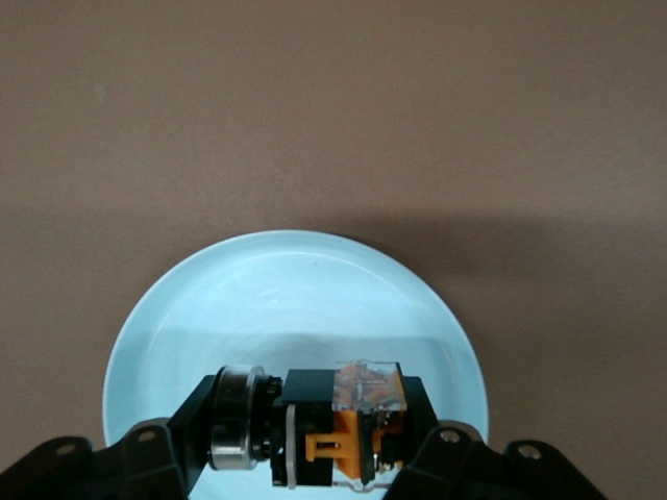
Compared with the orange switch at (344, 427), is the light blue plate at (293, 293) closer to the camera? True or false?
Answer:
False
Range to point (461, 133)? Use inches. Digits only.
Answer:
7.7
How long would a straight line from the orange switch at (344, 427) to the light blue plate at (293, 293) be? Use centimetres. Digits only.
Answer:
8.6
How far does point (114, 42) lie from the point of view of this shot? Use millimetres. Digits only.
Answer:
199
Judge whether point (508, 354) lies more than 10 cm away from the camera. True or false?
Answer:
True
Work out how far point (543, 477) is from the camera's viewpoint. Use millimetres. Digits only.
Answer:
93
